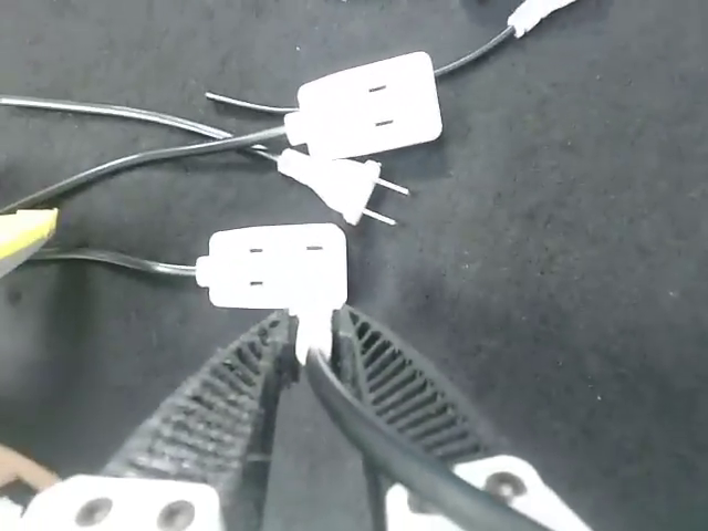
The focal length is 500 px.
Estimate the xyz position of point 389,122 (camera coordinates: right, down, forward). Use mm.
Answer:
(15, -49, 180)

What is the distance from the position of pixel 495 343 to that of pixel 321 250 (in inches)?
2.80

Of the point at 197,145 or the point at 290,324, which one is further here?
the point at 197,145

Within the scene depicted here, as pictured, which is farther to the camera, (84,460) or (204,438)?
(84,460)

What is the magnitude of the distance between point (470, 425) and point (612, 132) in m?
0.144

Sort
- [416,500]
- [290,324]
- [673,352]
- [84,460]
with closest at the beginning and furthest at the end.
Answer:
[416,500], [290,324], [673,352], [84,460]

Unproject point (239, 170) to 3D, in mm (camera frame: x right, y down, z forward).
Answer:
(-44, -36, 205)

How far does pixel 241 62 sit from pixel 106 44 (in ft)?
0.210

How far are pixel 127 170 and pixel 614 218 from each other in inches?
7.59

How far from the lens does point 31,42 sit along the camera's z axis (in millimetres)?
230

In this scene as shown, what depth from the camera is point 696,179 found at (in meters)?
0.180

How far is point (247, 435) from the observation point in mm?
88

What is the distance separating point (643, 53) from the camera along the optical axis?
0.189m

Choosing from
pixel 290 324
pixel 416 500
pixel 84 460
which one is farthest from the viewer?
pixel 84 460

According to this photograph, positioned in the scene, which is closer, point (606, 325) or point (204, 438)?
point (204, 438)

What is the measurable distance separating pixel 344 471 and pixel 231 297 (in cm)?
7.6

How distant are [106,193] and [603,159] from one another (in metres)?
0.198

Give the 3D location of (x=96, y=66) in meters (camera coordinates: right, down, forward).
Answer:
(-0.111, -0.084, 0.222)

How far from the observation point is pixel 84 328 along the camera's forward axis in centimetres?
20.5

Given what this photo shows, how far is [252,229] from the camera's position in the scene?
7.45 inches

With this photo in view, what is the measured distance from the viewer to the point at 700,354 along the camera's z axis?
6.76 inches

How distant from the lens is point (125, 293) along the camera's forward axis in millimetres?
205

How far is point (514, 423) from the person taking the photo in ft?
0.580
